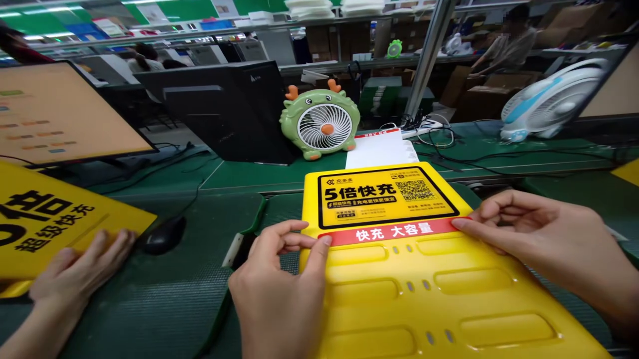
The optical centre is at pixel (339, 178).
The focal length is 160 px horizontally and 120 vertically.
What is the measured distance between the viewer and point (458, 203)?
221 mm

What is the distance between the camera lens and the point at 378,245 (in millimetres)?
181

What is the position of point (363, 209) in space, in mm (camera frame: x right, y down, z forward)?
(33, 57, 223)

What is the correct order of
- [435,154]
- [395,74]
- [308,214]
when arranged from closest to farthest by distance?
[308,214] < [435,154] < [395,74]

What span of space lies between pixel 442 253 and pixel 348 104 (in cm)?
52.7

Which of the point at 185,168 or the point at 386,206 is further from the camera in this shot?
the point at 185,168

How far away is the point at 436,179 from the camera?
26.0 centimetres

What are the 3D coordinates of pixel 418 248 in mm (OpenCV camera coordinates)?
(86, 102, 176)

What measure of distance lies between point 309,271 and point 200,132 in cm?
64.0

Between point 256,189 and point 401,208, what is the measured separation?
442 millimetres

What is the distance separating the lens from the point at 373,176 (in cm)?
27.4

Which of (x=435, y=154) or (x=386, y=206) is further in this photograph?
(x=435, y=154)

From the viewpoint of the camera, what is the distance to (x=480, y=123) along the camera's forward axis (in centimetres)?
80.0

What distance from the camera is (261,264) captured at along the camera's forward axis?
12.0cm

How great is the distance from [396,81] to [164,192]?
2.316m

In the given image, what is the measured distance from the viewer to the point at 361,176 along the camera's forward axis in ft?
0.908

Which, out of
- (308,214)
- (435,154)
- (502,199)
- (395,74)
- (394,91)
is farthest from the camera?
(395,74)

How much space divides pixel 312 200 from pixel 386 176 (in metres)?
0.132

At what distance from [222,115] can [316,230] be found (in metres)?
0.511

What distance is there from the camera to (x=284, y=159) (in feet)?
1.854

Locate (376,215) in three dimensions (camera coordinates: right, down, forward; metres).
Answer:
(0.048, 0.065, 0.215)

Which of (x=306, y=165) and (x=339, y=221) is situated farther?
(x=306, y=165)

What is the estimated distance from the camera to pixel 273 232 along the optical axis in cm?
14.7
